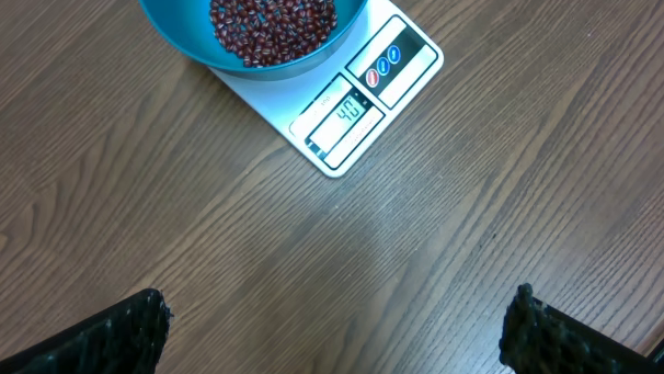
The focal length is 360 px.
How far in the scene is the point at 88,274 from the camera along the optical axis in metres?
0.327

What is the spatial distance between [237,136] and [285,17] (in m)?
0.113

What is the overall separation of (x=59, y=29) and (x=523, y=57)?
0.446 m

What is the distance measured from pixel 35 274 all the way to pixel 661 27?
24.64 inches

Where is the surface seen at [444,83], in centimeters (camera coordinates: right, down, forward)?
(10.5, -9.6, 32.8)

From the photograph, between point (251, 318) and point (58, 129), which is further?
point (58, 129)

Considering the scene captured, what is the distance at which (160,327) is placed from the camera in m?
0.095

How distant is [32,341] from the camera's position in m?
0.324

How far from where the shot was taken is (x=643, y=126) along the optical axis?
31.8 centimetres

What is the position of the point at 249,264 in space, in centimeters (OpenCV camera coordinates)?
(-7.4, 7.0, 32.2)

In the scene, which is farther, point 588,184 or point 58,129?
point 58,129

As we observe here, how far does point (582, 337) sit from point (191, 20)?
315 mm

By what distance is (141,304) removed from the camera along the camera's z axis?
0.280 feet

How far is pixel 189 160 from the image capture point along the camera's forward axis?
331mm

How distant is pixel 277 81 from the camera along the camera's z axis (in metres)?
0.310

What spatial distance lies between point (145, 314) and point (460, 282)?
28.4 centimetres

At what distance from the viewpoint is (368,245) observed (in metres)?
0.320

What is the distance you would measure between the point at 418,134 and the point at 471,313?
167 millimetres

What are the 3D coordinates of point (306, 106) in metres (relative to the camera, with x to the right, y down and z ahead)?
(-0.022, -0.070, 0.310)

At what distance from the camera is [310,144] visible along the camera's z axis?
311 millimetres

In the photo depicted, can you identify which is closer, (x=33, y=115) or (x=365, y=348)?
(x=365, y=348)
